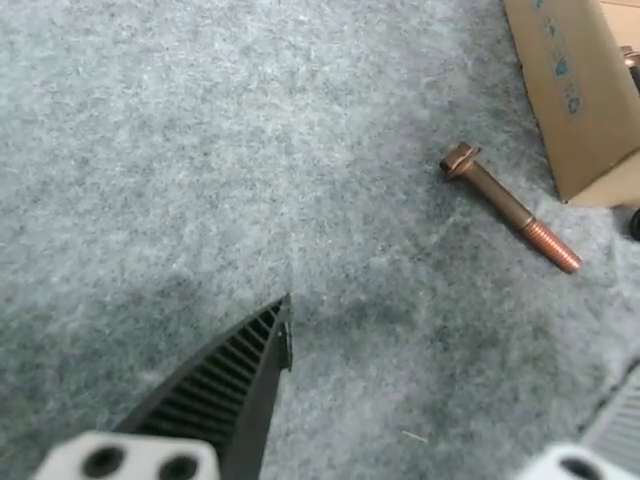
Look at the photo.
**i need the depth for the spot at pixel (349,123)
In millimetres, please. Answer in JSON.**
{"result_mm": 217}

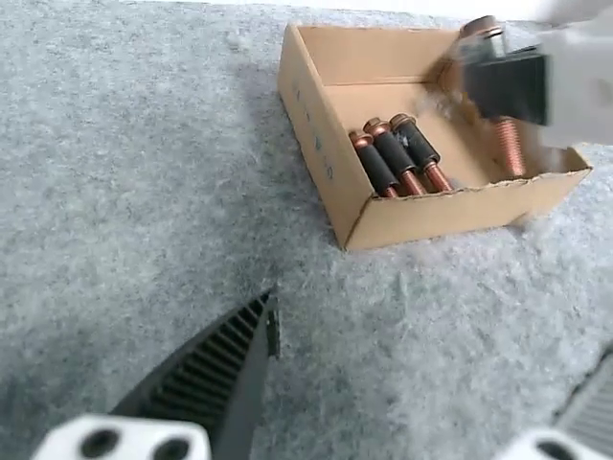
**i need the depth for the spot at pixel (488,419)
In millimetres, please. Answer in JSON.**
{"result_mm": 203}

